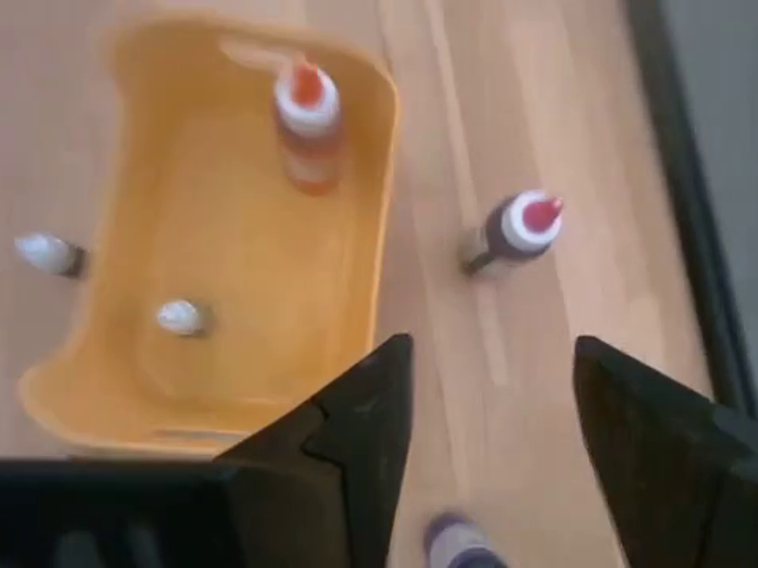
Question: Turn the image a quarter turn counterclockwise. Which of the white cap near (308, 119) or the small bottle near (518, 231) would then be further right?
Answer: the small bottle

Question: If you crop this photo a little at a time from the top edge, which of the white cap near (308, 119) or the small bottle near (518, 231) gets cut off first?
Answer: the white cap

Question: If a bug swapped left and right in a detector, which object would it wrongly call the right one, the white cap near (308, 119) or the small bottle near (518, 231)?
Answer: the white cap

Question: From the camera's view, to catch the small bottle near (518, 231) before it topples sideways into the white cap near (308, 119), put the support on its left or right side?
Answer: left

